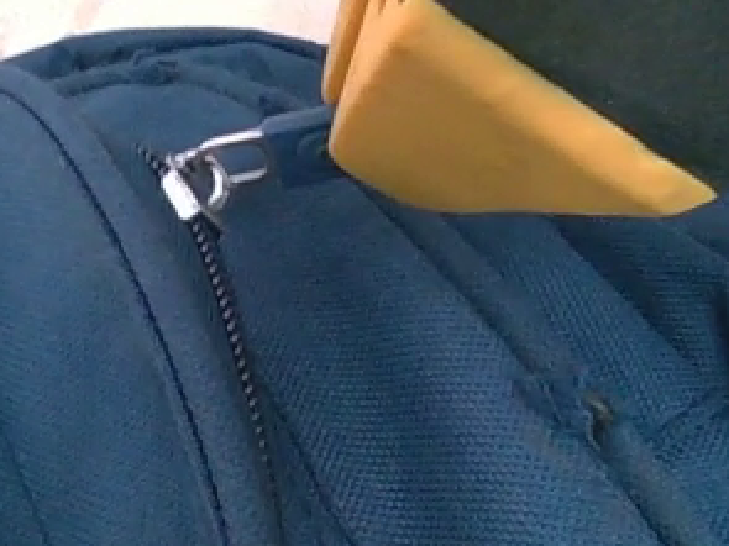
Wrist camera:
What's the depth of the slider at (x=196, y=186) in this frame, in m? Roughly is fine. 0.13 m
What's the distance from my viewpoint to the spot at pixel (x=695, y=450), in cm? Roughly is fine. 15 cm
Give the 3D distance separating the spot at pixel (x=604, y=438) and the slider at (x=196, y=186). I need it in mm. 65 mm
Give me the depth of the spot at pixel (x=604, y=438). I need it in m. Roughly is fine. 0.14 m
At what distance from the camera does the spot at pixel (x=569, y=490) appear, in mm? 129 mm
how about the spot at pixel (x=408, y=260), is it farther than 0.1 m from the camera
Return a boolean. true
